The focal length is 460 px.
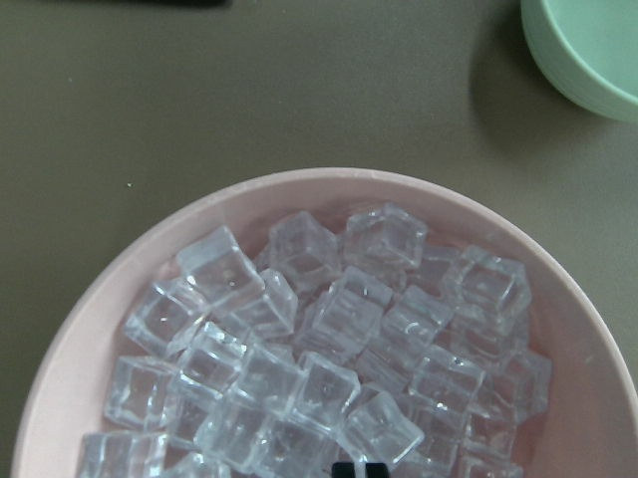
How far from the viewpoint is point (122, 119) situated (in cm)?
25.5

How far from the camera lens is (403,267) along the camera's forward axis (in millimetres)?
185

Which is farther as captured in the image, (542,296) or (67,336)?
(542,296)

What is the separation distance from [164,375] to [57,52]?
196mm

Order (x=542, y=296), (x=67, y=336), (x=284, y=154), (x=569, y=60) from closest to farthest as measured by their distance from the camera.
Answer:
(x=67, y=336), (x=542, y=296), (x=569, y=60), (x=284, y=154)

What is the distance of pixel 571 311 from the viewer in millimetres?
169

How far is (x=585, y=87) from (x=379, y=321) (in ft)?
0.48

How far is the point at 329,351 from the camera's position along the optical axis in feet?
0.62

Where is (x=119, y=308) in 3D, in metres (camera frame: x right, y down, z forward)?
(-0.074, 0.026, 0.170)

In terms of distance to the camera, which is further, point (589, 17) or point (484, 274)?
point (589, 17)

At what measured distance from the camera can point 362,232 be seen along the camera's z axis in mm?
183

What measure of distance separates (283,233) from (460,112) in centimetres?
13.9

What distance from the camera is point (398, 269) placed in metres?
0.18

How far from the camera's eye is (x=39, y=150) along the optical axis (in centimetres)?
25.2

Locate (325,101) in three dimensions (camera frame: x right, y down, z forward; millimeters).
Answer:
(3, -77, 260)

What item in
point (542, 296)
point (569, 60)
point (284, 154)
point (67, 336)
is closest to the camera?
point (67, 336)

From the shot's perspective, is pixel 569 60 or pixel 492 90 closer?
pixel 569 60

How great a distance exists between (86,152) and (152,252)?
0.410 ft

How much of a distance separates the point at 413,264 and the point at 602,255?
0.14 m

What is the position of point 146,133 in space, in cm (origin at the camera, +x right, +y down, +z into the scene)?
(-9.6, -5.7, 25.5)

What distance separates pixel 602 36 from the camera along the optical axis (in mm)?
265

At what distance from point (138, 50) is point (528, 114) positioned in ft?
0.74

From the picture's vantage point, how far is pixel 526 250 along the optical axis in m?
0.17
